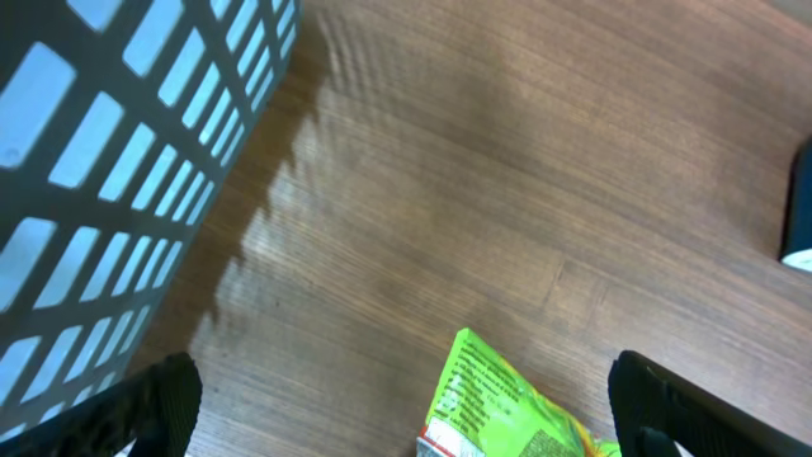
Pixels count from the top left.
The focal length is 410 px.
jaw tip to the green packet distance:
18 centimeters
